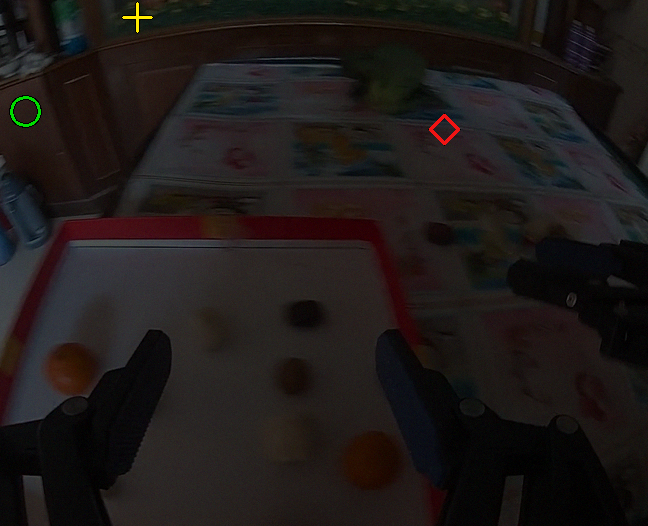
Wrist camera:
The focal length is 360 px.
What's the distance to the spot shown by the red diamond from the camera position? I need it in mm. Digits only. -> 455
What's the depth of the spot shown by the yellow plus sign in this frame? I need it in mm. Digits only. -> 959
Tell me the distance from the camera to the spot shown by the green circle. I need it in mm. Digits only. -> 919
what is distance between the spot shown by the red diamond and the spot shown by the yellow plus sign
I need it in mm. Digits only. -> 1223
